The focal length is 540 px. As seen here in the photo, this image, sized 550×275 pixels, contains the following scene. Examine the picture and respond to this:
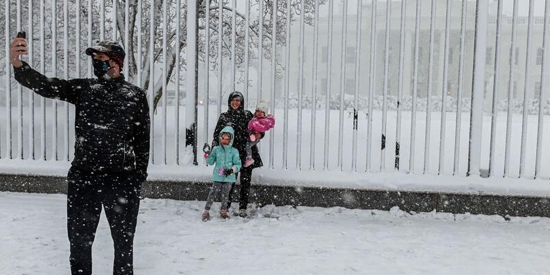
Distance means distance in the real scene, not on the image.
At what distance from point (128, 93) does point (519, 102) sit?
24.0 feet

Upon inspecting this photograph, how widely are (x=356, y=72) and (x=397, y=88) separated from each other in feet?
2.08

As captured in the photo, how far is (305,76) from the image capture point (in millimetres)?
7413

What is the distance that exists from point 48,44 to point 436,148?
729 cm

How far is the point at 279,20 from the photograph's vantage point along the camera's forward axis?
824cm

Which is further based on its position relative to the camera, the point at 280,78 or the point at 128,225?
the point at 280,78

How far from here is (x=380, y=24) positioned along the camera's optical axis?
23.5 ft

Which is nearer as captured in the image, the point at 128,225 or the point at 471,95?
the point at 128,225

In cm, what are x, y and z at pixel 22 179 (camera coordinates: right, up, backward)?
(-369, -61, -799)

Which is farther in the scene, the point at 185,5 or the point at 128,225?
the point at 185,5

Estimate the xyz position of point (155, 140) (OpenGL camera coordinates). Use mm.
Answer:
(-1759, -41, -8043)

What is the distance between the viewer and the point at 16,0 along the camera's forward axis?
29.6 feet

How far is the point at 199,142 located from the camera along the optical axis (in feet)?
25.4

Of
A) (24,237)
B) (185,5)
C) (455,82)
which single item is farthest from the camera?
(455,82)

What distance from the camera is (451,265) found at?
480cm

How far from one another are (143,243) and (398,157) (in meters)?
3.49

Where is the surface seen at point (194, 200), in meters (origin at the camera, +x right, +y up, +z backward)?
(-1.12, -0.88, -7.56)

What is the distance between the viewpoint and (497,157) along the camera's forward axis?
7.15 meters

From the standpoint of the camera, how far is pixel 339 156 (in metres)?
7.25

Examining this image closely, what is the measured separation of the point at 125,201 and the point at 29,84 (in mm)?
966

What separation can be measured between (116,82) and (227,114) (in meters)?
3.38

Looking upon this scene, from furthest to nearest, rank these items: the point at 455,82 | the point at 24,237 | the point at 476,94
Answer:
the point at 455,82, the point at 476,94, the point at 24,237

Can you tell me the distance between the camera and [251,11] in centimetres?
820
